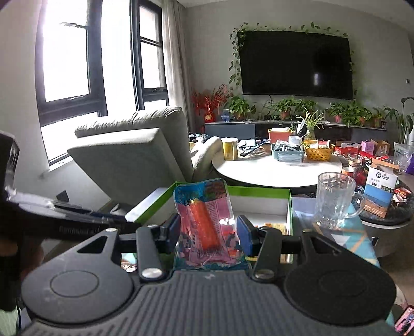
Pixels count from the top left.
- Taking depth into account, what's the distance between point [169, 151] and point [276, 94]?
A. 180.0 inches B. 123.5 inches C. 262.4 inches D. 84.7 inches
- D
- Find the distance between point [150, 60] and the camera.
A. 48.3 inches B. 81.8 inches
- B
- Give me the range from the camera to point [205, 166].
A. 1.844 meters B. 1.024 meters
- B
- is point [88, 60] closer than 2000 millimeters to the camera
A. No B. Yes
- B
